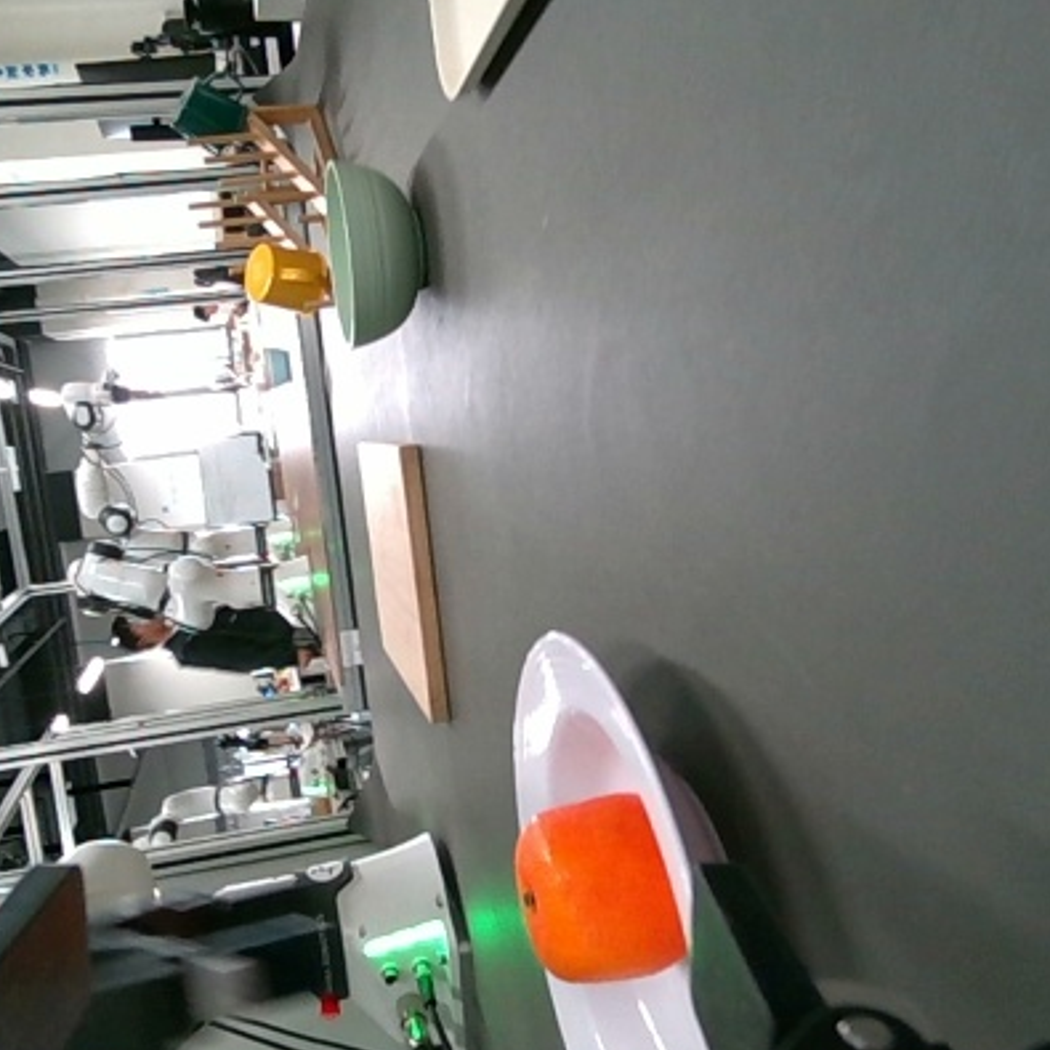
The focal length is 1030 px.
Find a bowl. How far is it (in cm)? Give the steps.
Pixel: (378, 253)
Endpoints: (371, 171), (383, 336)
Size in pixels = sqrt((383 - 371)^2 + (336 - 171)^2) = 165 px
Actual size ≈ 11.1 cm
Depth = focal length * actual size / size in pixels = 1030 * 11.1 / 165 = 69.3 cm
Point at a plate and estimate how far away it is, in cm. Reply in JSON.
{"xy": [631, 1035], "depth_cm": 41.9}
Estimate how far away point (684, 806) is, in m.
0.334
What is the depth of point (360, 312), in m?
0.702
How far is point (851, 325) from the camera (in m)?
0.237
